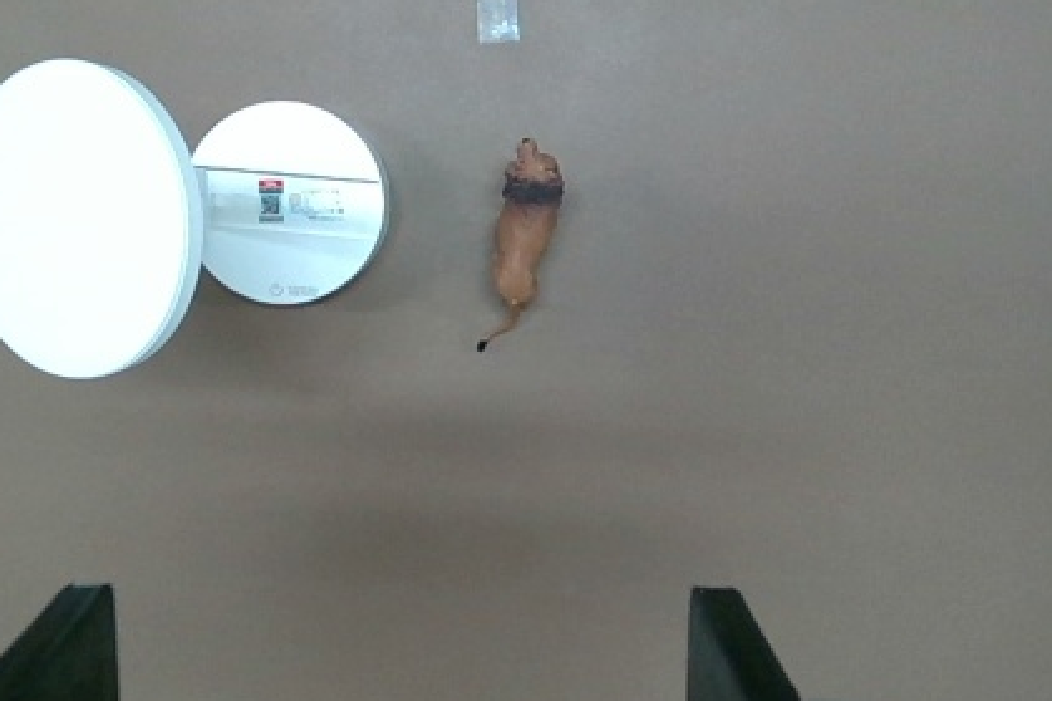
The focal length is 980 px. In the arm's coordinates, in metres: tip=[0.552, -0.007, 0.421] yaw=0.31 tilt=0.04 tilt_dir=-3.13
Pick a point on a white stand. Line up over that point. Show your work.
White stand: at (289, 202)
Spot straight below the gripper: (477, 290)
Error right in the picture ≈ -0.107 m
Error up in the picture ≈ 0.055 m
Picture right, in the arm's axes = (cos(yaw), sin(yaw)) = (cos(0.31), sin(0.31)) = (0.952, 0.305)
Picture up, in the arm's axes = (-sin(yaw), cos(yaw)) = (-0.305, 0.952)
Move = error right · picture right + error up · picture up = -0.107 · (0.952, 0.305) + 0.055 · (-0.305, 0.952) = (-0.119, 0.020) m
New position = tip + move = (0.552, -0.007) + (-0.119, 0.020) = (0.433, 0.013) m
Distance to move = √((-0.119)² + 0.020²) = 0.121 m
Lined up already (within 0.02 m)? 0.121 ≥ 0.02, so no
